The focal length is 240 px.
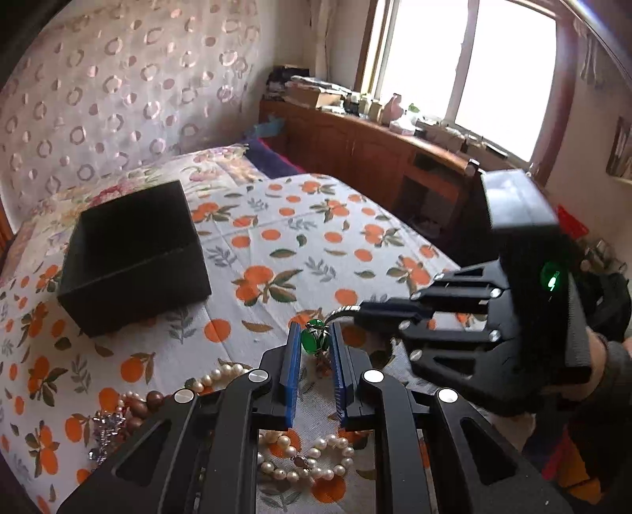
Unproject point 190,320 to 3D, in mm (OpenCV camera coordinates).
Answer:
(-100, 41, 174)

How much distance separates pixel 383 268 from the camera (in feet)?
0.841

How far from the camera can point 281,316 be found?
193 mm

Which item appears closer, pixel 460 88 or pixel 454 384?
pixel 454 384

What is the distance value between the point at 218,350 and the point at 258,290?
0.066 meters

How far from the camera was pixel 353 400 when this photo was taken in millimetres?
74

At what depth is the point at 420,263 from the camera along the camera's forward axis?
0.273m

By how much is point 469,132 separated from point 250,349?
1687mm

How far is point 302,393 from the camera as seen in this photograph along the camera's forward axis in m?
0.150

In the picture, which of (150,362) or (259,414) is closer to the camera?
(259,414)

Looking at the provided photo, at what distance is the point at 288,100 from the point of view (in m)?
1.588

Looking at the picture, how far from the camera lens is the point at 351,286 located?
0.229m

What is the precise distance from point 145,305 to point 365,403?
171 millimetres

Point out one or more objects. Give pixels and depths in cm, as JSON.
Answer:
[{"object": "green pendant", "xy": [314, 340], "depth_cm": 12.3}]

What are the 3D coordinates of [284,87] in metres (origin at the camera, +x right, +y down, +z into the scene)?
(-0.261, -1.508, 1.590)

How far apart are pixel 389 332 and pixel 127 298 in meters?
0.198

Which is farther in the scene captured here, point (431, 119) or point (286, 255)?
point (431, 119)

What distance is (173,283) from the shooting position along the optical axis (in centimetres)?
16.0
